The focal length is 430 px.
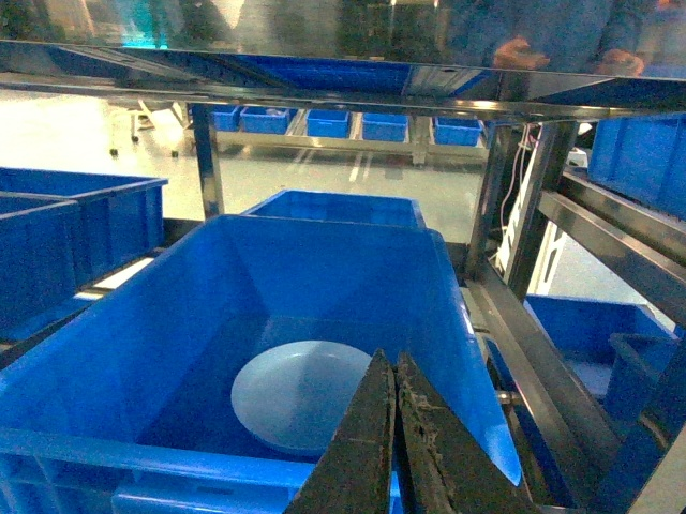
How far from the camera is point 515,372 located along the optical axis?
65.0 cm

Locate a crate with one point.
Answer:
(160,321)

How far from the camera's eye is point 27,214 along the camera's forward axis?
64.6 centimetres

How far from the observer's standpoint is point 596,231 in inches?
27.22

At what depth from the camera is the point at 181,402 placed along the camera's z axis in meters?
0.501

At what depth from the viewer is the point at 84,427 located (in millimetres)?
346

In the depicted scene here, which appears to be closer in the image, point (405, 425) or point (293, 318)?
point (405, 425)

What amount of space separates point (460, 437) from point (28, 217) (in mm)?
774

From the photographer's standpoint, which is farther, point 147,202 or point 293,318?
point 147,202

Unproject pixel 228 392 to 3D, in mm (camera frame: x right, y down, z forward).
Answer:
(-148, 154, 525)

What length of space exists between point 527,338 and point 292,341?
386 millimetres

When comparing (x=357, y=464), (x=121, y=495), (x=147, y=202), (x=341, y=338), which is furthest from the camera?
(x=147, y=202)

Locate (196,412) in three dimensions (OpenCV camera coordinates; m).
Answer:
(-0.175, 0.168, 0.491)

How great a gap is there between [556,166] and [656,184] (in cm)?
17.9

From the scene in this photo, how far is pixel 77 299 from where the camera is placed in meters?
0.862

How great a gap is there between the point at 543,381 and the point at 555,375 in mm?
22

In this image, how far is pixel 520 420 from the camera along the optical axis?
1.926 ft

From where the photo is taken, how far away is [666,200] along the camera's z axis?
719 mm
